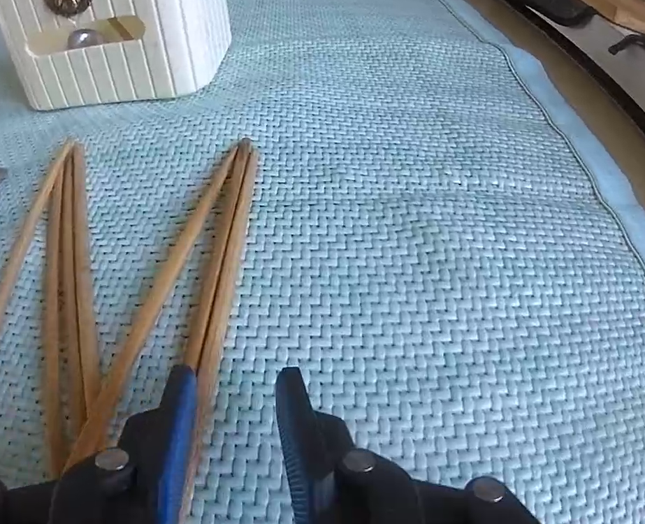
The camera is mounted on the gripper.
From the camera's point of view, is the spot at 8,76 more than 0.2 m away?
yes
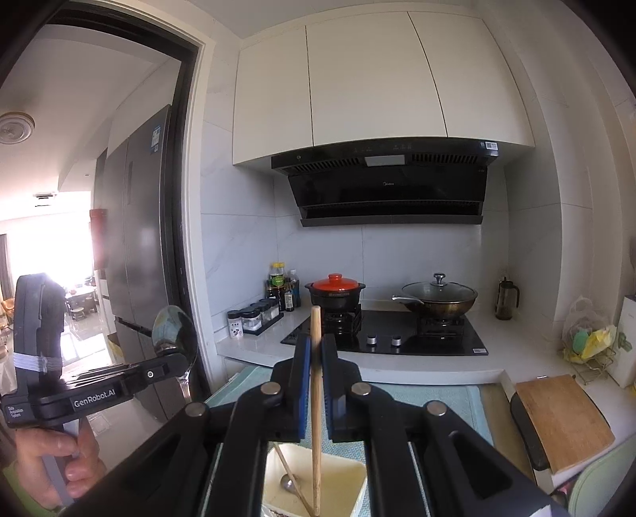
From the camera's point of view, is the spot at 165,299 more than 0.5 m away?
yes
